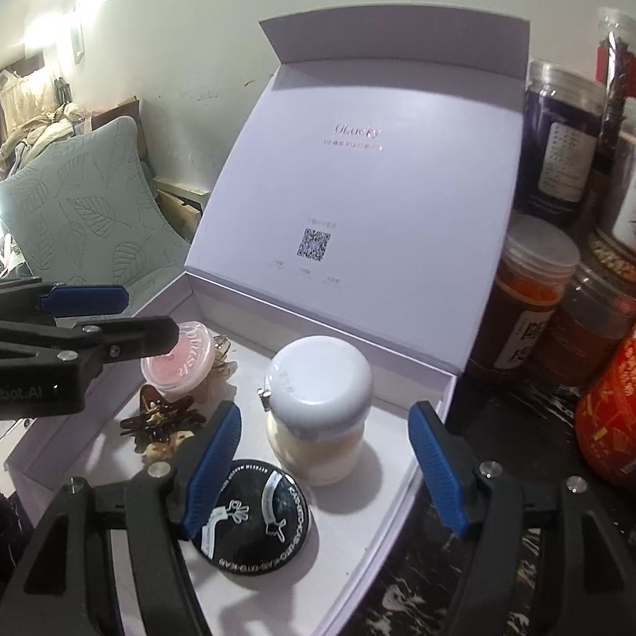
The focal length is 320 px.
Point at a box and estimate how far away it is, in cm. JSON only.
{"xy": [385, 101], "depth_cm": 18.9}
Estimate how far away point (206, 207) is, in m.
0.244
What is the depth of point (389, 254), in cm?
18.2
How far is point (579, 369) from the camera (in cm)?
18.4
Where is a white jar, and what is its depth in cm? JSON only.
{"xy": [316, 394], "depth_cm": 12.9}
